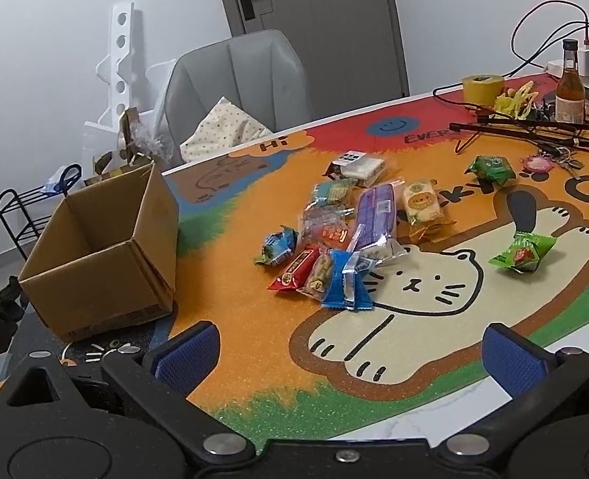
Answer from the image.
How far does the camera sit from the spot at pixel <390, 224>? -> 41.0 cm
Which would the camera see as farther away: the spot at pixel <121, 378> or the spot at pixel <32, 43>? -> The spot at pixel <32, 43>
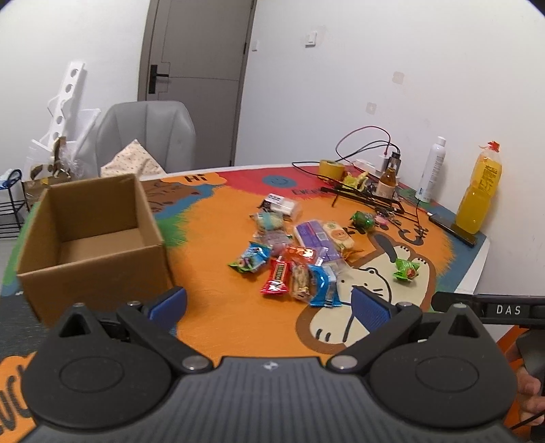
How far does the camera sit from the spot at pixel <153, 122>? -> 101.9 cm
Which would the camera see as farther away: the spot at pixel <171, 44> or the spot at pixel <452, 202>? -> The spot at pixel <171, 44>
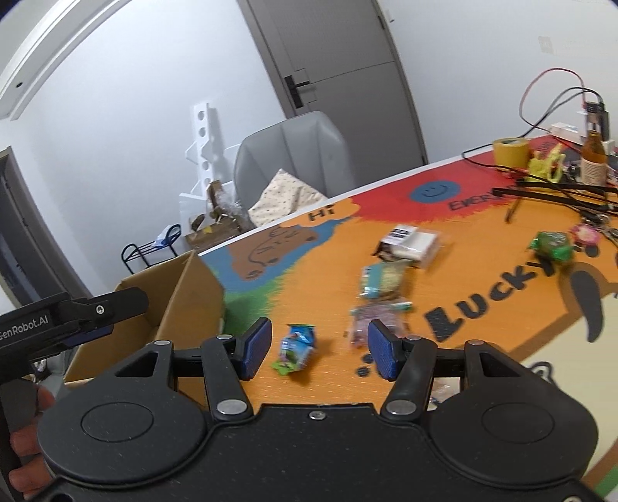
How far does the camera sit from the spot at pixel <453, 109>? -> 126.3 cm
Which would the camera see as farther away: the spot at pixel <241, 109> or the spot at pixel <318, 176>? -> The spot at pixel <241, 109>
